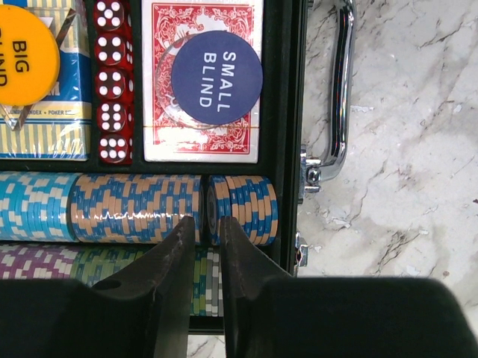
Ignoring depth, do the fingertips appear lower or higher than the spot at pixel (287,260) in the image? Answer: higher
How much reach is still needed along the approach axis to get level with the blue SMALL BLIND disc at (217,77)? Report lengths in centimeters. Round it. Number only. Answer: 7
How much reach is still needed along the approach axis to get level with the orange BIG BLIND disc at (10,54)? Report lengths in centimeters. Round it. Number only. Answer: 7
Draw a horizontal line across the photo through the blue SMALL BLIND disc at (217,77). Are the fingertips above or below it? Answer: below
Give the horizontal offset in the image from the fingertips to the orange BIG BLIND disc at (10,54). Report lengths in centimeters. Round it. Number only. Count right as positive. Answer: -10
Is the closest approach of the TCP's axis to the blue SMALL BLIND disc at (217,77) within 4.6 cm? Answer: yes
